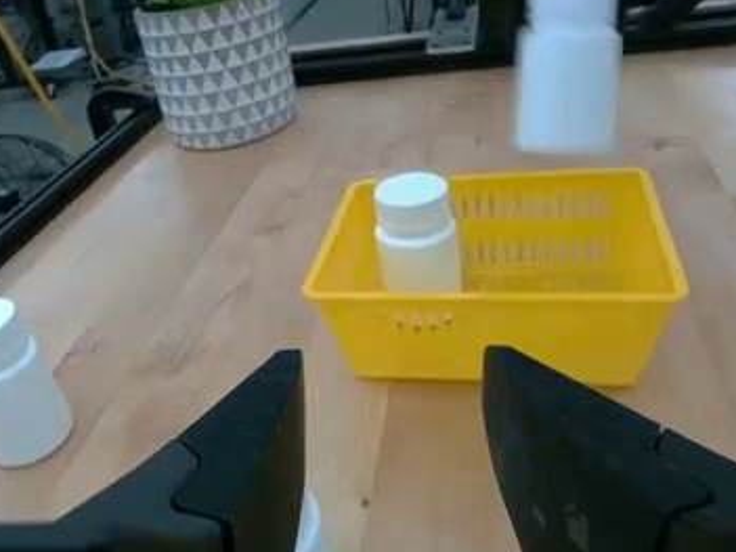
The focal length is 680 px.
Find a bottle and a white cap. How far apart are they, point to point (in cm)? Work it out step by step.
Bottle: at (1, 378), depth ≈ 29.2 cm
White cap: at (412, 198), depth ≈ 30.7 cm
Gap across the image ≈ 19.6 cm
Depth gap = 30.7 - 29.2 = 1.5 cm
Distance = √(gap across the image² + depth gap²) = √(19.6² + 1.5²) = 19.7 cm
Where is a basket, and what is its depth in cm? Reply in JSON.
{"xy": [569, 263], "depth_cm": 36.0}
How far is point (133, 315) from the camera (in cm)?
40.8
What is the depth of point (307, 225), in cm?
47.1
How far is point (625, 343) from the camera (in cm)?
27.0
